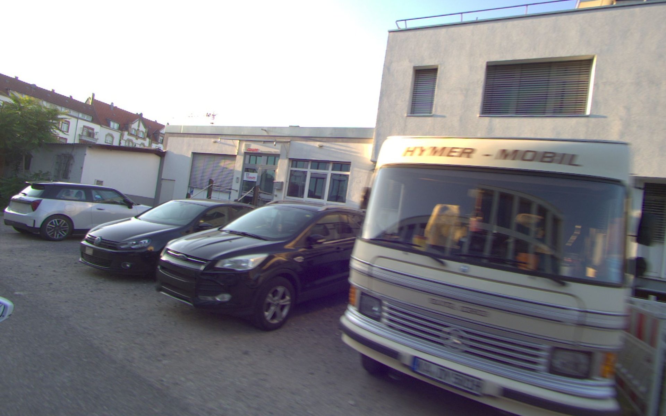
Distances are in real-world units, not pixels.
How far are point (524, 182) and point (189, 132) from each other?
17.5 meters

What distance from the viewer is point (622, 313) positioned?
232cm

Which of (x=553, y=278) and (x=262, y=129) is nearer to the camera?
(x=553, y=278)

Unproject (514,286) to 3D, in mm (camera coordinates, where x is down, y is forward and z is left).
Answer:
(481, 2460, -1294)

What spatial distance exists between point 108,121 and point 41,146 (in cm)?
7570

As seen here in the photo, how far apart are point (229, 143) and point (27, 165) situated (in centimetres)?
1063

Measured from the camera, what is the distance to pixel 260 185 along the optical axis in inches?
602

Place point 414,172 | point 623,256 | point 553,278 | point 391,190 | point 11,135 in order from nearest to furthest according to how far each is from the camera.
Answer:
point 553,278 → point 623,256 → point 414,172 → point 391,190 → point 11,135

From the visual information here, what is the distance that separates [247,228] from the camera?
5237 millimetres

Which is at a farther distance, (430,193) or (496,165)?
(430,193)

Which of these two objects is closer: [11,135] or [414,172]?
[414,172]

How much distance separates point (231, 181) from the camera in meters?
16.1

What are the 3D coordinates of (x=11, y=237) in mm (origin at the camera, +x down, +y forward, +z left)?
(481, 8212, 7752)

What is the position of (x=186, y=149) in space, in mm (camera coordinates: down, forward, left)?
(-3287, 17352, 7482)

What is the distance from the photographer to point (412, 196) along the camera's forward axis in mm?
4746

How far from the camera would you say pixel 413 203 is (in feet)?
15.6

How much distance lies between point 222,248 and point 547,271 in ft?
11.3

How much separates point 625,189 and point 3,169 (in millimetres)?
23870

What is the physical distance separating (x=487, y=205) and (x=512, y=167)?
16.0 ft

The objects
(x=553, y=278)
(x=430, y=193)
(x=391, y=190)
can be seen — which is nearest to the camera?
(x=553, y=278)

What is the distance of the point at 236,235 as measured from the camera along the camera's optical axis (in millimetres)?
4747

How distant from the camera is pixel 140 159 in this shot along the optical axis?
17.2m

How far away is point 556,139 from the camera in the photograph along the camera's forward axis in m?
2.79
